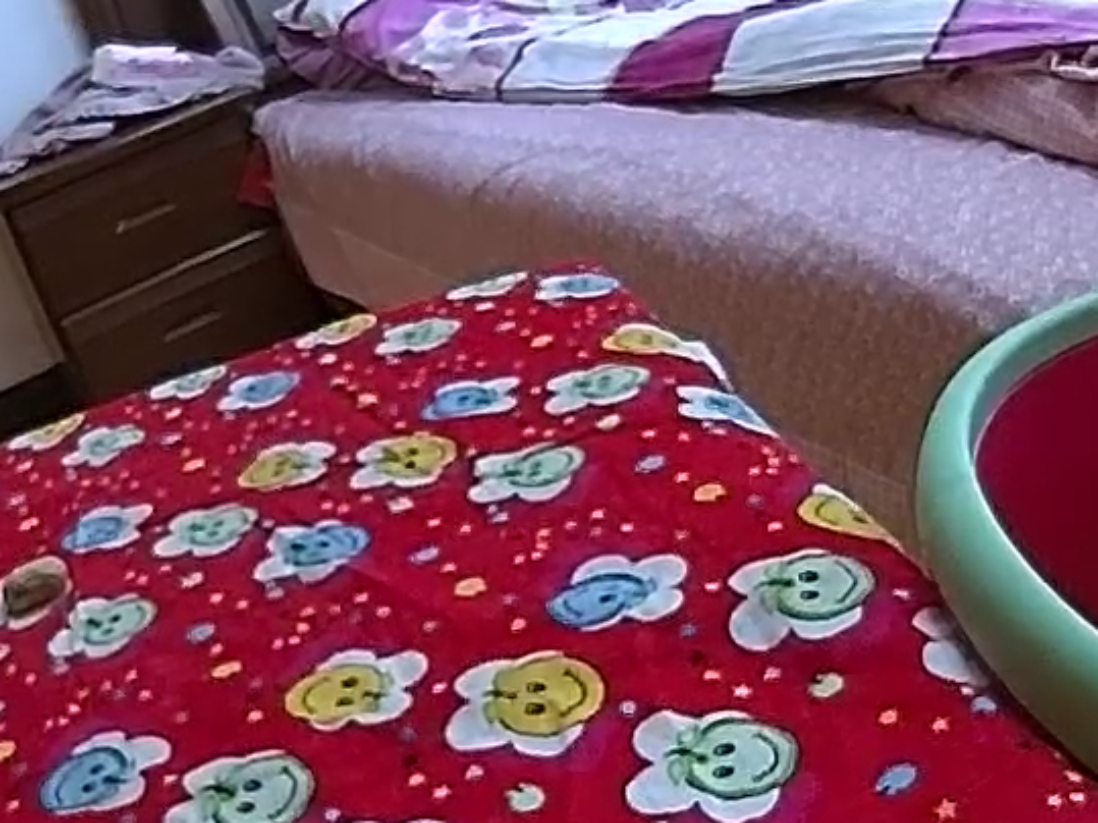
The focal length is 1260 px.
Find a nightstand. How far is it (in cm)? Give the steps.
Position in the image: (151, 269)
Edges: (37, 297), (262, 212)
Span in pixels = sqrt((262 - 37)**2 + (297 - 212)**2) = 241 px
Physical span ~ 37.5 cm
Depth = focal length * physical span / span in pixels = 1260 * 37.5 / 241 = 196.1 cm
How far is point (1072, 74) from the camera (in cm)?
74.8
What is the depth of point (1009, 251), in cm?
71.1
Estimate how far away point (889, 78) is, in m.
0.994
